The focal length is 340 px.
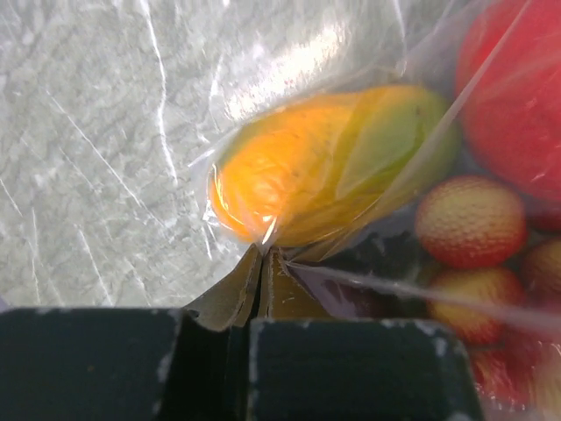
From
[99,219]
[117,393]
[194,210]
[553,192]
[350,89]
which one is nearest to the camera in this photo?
[117,393]

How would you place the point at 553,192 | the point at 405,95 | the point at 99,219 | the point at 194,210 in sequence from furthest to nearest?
the point at 99,219, the point at 194,210, the point at 405,95, the point at 553,192

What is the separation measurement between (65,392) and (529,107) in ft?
0.455

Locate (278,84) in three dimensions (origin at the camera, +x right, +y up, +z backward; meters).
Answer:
(-0.001, 0.066, -0.178)

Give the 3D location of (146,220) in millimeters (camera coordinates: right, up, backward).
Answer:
(-90, -5, -232)

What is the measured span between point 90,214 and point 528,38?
0.257 meters

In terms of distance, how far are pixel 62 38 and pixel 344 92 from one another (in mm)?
163

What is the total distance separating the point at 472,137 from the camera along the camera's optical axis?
0.125 metres

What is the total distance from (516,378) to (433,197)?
7.4cm

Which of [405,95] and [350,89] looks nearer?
[405,95]

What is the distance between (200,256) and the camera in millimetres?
234

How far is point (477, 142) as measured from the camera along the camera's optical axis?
124 mm

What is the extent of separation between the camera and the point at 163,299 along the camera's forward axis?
258 mm

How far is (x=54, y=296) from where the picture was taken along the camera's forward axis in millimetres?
285

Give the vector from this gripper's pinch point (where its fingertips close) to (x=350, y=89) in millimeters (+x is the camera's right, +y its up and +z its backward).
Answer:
(41, 79, -22)

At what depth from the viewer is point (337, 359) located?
0.031m

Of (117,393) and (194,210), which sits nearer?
(117,393)

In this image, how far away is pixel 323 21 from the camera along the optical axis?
0.530 feet

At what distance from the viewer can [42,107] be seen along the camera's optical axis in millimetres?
215

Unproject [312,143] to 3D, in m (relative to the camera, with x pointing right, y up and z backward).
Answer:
(0.013, 0.027, -0.132)

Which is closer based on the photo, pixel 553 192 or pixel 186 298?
pixel 553 192

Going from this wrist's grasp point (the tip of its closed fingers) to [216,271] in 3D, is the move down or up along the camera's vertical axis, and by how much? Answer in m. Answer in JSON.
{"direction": "down", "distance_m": 0.023}

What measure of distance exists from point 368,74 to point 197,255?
0.505 feet

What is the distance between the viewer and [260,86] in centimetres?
18.0

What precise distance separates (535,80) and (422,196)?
0.170 feet

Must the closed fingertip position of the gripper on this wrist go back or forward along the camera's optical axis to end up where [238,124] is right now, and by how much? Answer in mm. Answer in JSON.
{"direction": "forward", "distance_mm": 42}

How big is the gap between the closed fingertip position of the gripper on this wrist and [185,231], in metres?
0.097
